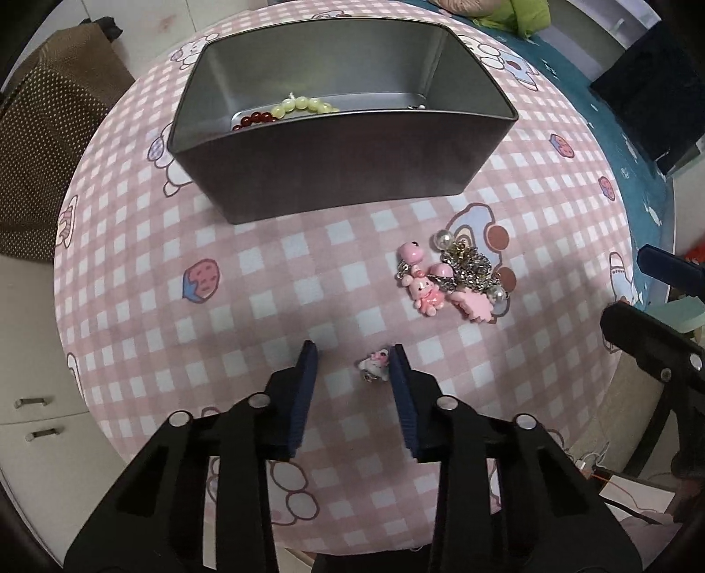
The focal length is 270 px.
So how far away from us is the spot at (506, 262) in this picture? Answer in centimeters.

roughly 14.0 cm

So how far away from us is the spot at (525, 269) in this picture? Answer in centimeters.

roughly 14.0 cm

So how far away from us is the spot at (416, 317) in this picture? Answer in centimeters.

roughly 13.2 cm

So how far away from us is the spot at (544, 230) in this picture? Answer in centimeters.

roughly 14.6 cm

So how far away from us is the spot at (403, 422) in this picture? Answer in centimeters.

roughly 8.3 cm

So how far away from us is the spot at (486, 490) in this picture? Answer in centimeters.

roughly 4.2 cm

